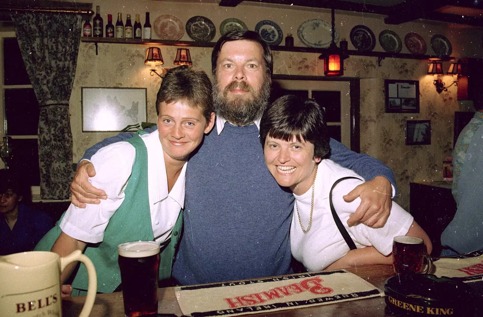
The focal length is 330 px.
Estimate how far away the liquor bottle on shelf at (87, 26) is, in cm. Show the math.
Endpoints: (87, 16), (87, 36)
Real span ≈ 23.3 cm
Span in the image = 36 - 16 = 20 px
Distance = focal length × real span / span in the image = 330 × 23.3 / 20 = 384.4 cm
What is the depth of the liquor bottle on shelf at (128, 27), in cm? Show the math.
Endpoints: (128, 14), (128, 38)
Real span ≈ 28.6 cm
Span in the image = 38 - 14 = 24 px
Distance = focal length × real span / span in the image = 330 × 28.6 / 24 = 393.2 cm
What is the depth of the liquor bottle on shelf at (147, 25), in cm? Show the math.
Endpoints: (147, 11), (147, 39)
Real span ≈ 32.3 cm
Span in the image = 39 - 11 = 28 px
Distance = focal length × real span / span in the image = 330 × 32.3 / 28 = 380.7 cm
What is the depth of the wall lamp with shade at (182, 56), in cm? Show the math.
Endpoints: (173, 62), (192, 62)
Real span ≈ 22.5 cm
Span in the image = 192 - 173 = 19 px
Distance = focal length × real span / span in the image = 330 × 22.5 / 19 = 390.8 cm
